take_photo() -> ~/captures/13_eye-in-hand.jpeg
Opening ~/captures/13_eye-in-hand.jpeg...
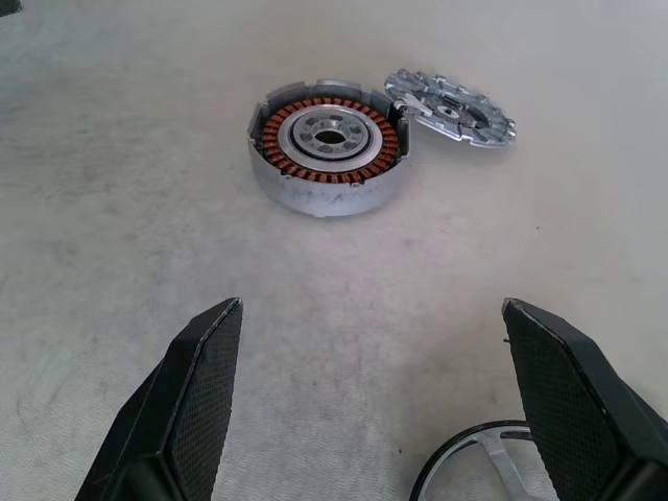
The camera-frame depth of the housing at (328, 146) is 8.9 inches.
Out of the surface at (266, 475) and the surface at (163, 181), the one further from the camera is the surface at (163, 181).
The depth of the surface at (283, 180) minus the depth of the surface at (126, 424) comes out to 5.6 inches.
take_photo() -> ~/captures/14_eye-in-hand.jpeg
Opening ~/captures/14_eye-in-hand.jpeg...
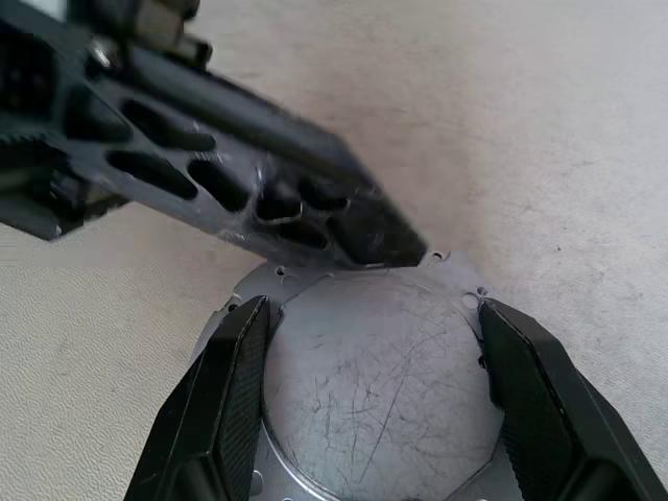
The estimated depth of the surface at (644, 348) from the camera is 4.8 inches.
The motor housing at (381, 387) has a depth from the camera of 3.5 inches.
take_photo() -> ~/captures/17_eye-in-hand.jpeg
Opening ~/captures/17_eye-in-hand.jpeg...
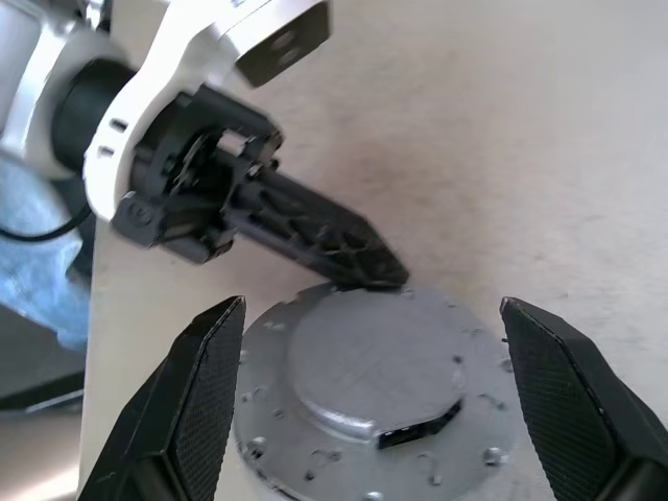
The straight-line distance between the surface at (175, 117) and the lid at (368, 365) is 3.8 inches.
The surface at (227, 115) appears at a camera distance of 5.3 inches.
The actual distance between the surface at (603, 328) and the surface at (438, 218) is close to 3.8 inches.
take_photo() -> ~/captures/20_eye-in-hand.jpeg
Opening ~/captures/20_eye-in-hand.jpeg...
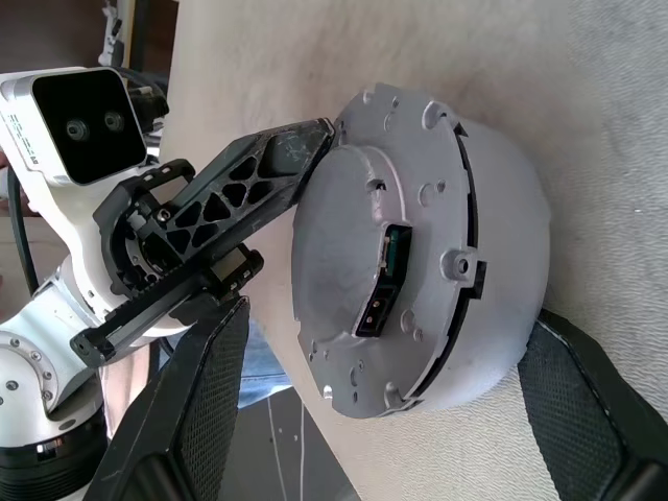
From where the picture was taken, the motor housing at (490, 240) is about 3.2 inches away.
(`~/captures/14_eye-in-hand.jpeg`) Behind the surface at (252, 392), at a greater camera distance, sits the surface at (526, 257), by 2.4 inches.
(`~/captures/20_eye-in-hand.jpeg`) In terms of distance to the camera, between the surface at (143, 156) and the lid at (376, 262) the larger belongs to the surface at (143, 156).
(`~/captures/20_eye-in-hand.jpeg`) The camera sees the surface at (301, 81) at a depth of 9.3 inches.
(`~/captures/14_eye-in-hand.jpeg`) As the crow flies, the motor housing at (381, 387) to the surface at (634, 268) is 4.3 inches.
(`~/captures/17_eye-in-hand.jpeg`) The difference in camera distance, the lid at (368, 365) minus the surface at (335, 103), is -7.5 inches.
